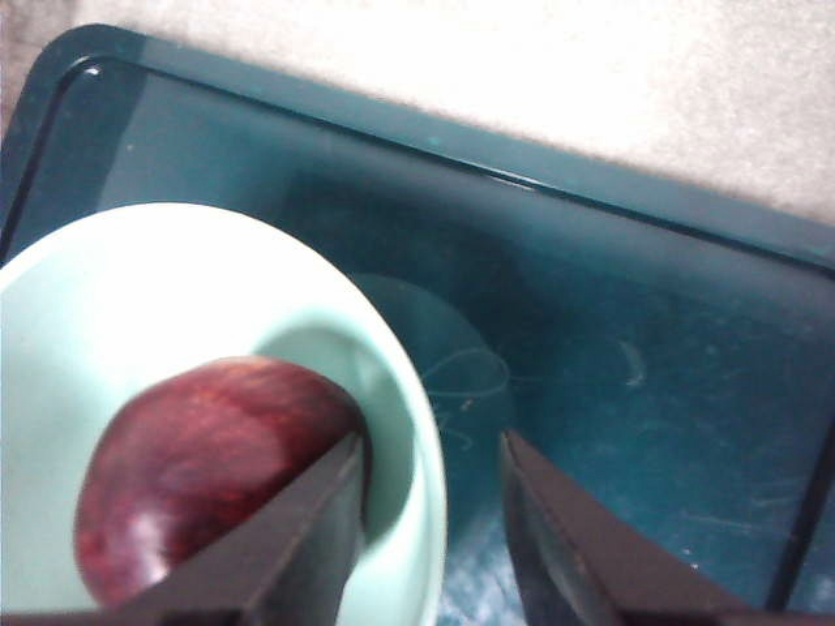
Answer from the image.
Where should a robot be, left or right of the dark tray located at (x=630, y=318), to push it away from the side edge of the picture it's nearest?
right
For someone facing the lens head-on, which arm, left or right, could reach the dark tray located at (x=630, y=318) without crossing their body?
left
